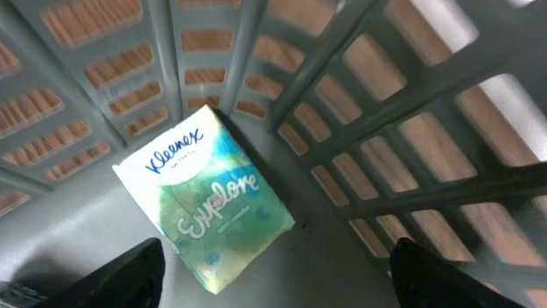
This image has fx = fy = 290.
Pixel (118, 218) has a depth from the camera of 14.2 centimetres.
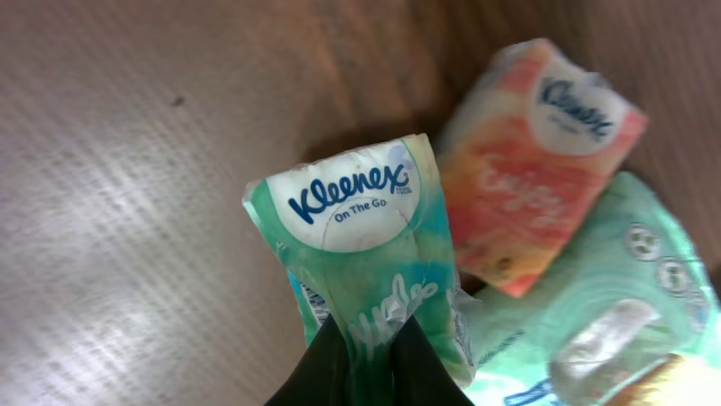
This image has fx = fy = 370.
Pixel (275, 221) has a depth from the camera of 8.5 centimetres.
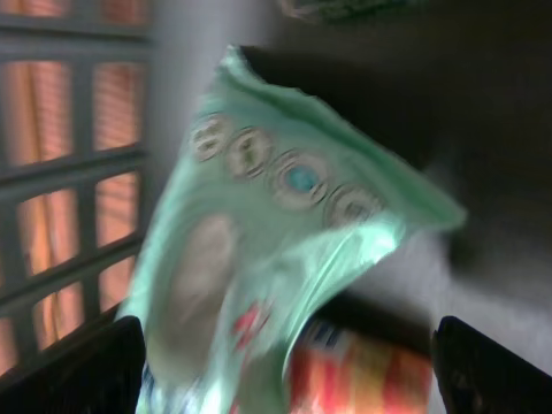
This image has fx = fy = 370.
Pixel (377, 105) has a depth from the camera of 10.3 centimetres.
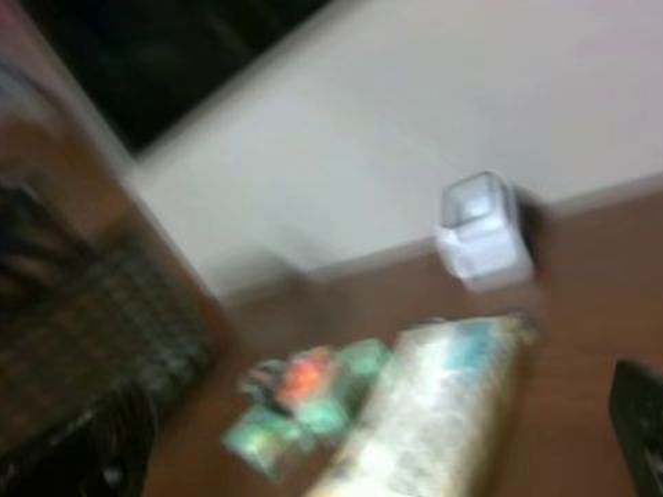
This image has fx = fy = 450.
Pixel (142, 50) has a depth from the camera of 90.3 centimetres.
